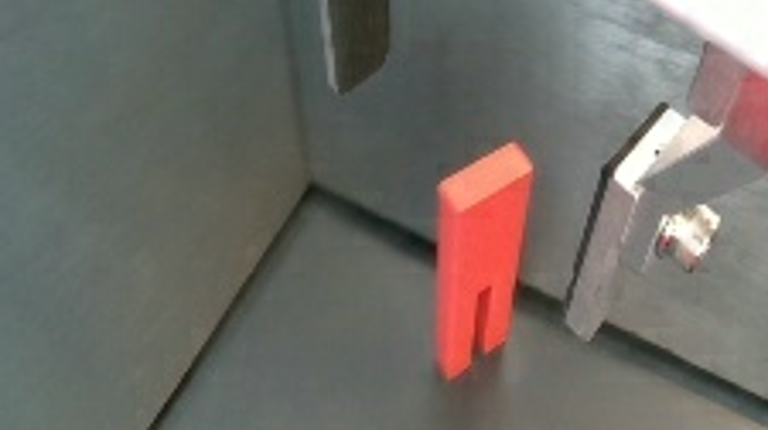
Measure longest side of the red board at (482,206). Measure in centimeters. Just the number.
9.5
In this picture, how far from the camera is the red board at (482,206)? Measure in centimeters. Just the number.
22.4
